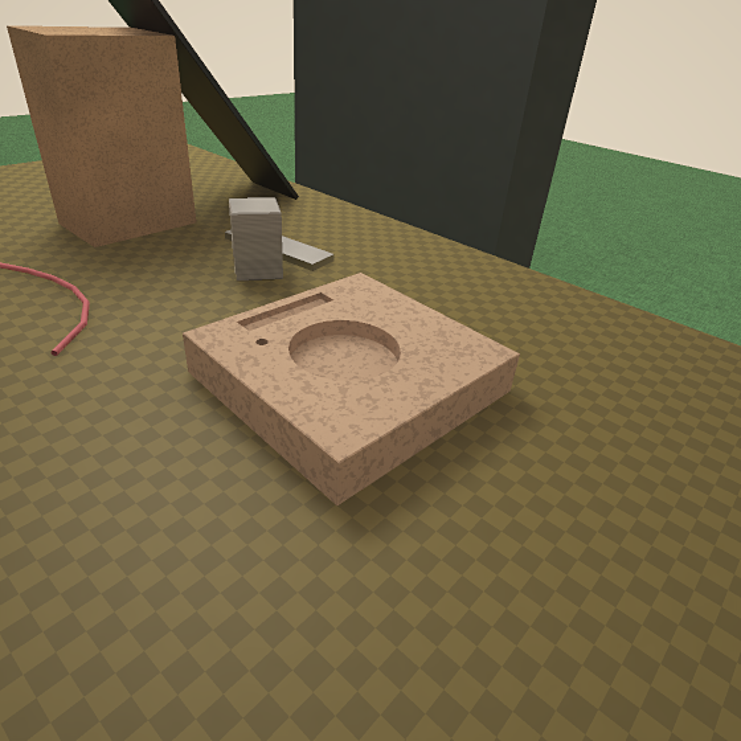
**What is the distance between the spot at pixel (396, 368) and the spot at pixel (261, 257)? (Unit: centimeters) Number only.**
15

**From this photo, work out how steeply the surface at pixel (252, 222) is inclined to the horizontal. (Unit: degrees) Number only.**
90

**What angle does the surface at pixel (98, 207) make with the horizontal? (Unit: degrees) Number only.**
90

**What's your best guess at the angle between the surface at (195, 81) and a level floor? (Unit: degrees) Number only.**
51

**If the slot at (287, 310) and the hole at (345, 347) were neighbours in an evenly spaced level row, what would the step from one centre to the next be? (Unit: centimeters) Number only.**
4

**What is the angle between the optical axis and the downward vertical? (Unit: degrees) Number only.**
55

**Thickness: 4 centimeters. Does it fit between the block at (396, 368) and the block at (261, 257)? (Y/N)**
Y

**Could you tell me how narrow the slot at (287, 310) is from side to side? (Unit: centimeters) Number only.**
1

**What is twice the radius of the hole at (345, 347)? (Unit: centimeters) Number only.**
5

